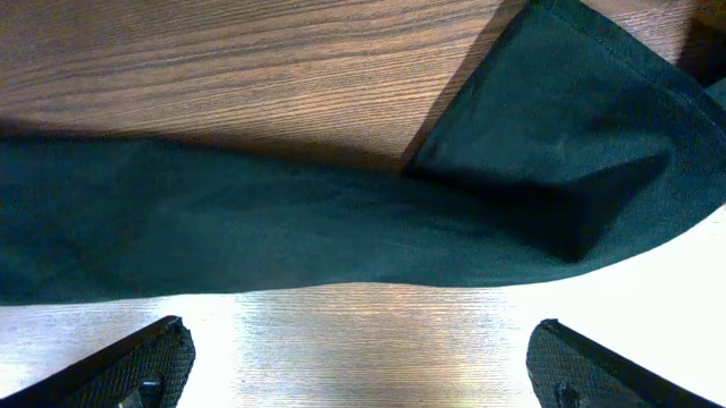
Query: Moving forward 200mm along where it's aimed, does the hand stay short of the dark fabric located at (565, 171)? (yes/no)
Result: no
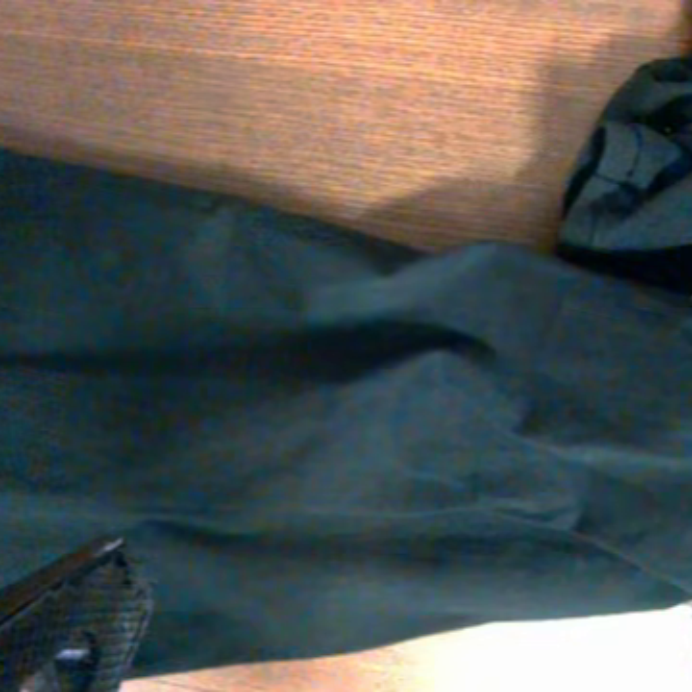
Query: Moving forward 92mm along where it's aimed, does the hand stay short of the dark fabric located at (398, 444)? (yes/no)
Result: yes
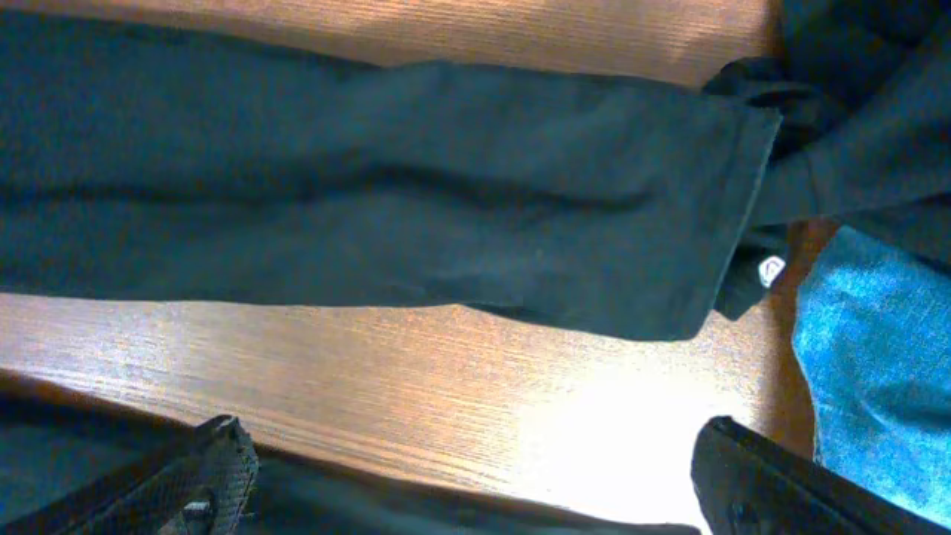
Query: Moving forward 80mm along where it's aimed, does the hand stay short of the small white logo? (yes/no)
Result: yes
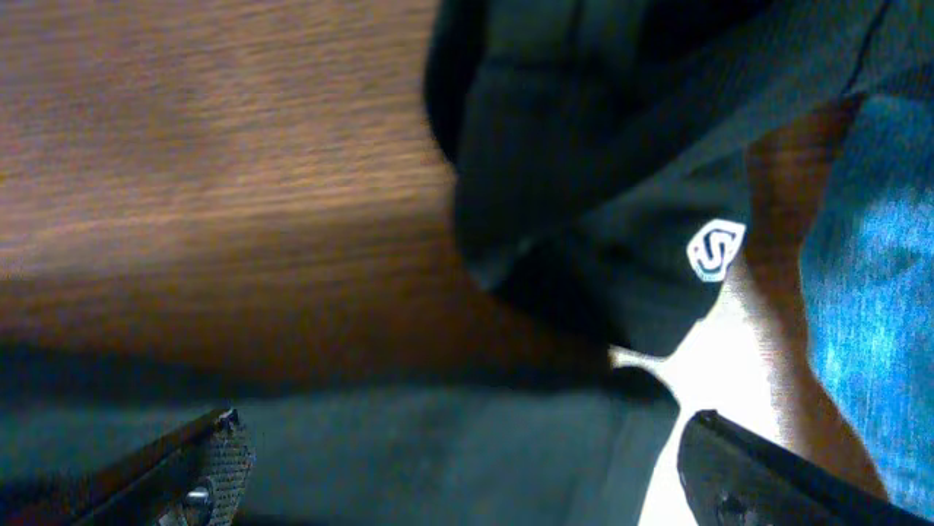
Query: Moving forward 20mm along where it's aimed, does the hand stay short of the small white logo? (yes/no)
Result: yes
